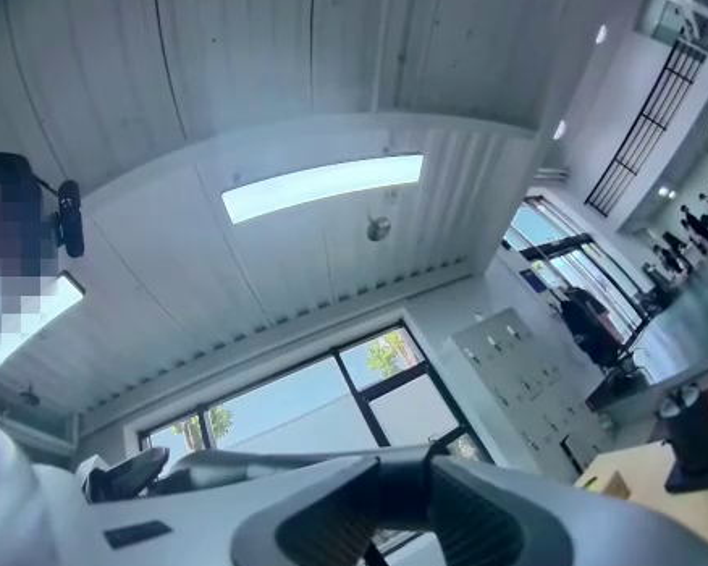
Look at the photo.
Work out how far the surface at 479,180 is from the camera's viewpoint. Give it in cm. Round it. 224 centimeters
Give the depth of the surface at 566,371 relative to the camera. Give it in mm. 2119 millimeters
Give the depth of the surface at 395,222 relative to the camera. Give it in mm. 2272 millimeters
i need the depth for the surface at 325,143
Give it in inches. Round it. 61 inches
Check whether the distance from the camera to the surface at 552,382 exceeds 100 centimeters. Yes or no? Yes
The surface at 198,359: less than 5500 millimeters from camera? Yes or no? Yes
